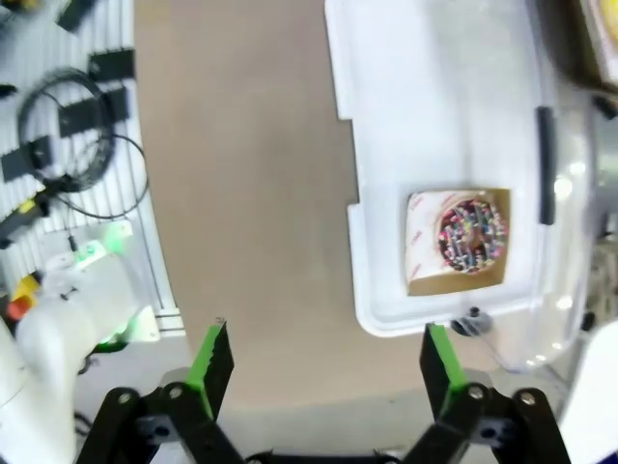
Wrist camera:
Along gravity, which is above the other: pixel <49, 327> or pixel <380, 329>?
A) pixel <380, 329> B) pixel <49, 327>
B
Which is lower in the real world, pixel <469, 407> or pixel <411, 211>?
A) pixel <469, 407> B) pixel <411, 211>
B
